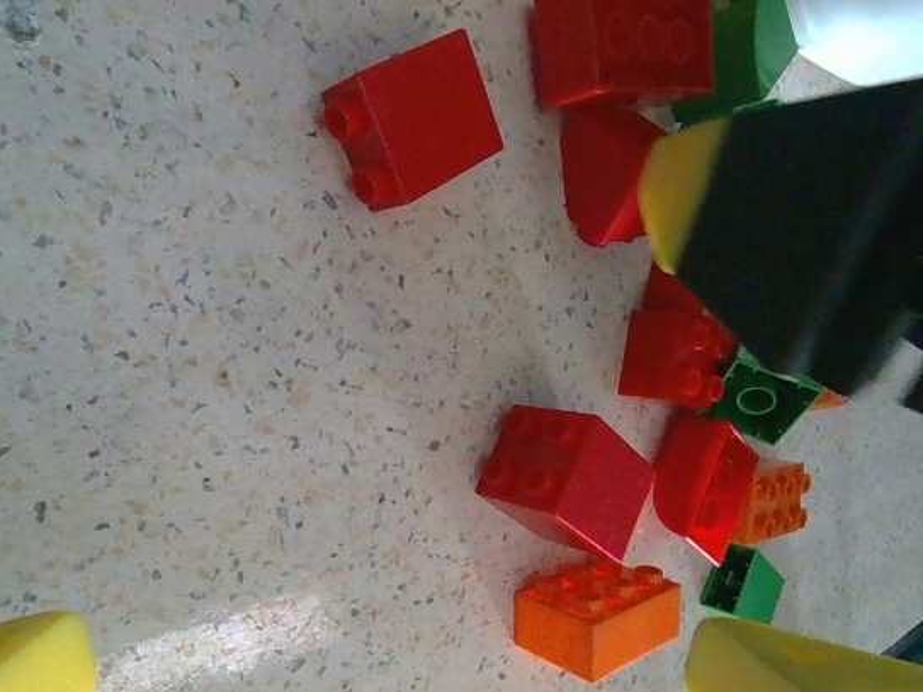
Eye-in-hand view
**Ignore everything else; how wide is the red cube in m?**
Around 0.033 meters across.

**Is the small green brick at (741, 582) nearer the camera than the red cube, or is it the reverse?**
Looks like the red cube.

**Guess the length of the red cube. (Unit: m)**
Best guess, 0.048 meters.

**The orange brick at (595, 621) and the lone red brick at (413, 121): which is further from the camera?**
The more distant is the orange brick.

